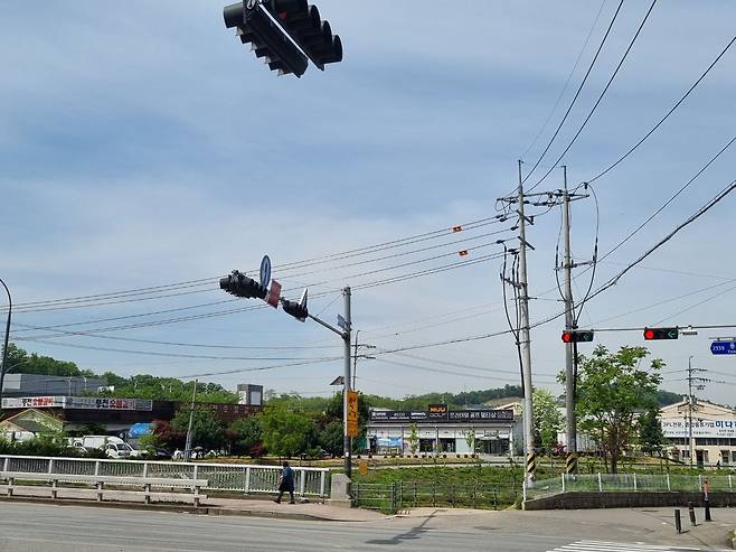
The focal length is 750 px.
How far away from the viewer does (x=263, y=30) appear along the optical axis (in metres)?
6.93

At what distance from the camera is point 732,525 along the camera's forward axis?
26406 millimetres

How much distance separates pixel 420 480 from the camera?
168ft

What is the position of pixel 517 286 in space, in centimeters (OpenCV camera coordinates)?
(735, 50, 3697)

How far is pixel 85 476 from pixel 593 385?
27.3 m

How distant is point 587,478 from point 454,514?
8779 millimetres

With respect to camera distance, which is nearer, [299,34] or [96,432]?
[299,34]

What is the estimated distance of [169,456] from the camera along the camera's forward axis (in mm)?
74750

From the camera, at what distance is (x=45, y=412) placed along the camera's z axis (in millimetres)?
79312

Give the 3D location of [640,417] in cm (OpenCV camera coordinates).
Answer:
(1572, 813, 4334)

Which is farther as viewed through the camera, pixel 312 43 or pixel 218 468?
pixel 218 468

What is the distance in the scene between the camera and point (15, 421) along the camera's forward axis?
75.2 m

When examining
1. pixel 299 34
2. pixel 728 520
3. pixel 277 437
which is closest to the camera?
pixel 299 34

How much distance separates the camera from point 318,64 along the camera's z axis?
7434 mm

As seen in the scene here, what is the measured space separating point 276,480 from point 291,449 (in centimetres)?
4047

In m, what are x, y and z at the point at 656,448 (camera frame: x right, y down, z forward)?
(23.45, 14.03, 61.16)

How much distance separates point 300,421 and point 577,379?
3130cm

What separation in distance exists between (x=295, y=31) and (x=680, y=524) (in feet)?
75.9

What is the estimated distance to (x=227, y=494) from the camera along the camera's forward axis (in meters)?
28.5

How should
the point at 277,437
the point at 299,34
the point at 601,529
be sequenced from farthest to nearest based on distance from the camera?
the point at 277,437 > the point at 601,529 > the point at 299,34

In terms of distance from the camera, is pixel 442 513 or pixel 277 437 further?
pixel 277 437

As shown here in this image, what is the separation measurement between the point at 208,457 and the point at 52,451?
36842mm

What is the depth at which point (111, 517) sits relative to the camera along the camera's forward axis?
22.4 m
